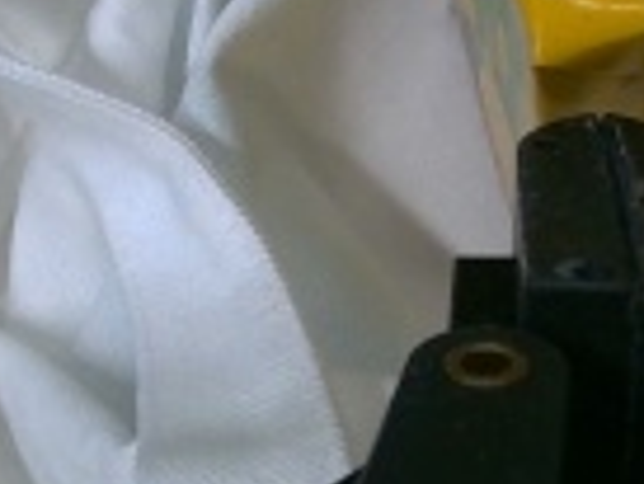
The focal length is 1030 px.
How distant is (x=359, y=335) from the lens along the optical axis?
188 millimetres

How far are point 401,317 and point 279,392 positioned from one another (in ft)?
0.191

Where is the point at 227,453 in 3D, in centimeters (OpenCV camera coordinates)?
(-1.1, 2.6, 13.3)

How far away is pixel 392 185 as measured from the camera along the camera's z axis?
19.4 centimetres

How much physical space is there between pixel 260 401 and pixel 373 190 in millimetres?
69

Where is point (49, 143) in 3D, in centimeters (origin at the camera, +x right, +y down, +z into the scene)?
(-4.5, -1.7, 18.3)

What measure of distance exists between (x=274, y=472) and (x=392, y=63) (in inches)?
3.85

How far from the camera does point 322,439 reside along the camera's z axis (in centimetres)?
12.4

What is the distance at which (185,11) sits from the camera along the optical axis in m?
0.187

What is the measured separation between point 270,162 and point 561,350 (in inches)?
4.55

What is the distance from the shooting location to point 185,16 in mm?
187

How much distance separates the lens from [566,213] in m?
0.081

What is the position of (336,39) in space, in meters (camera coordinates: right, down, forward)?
(0.003, -0.039, 0.197)

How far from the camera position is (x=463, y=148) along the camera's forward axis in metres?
0.193

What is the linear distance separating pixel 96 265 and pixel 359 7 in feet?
0.225

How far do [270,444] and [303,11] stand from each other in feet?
0.281

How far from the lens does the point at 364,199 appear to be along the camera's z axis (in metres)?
0.194

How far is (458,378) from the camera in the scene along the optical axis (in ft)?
0.231
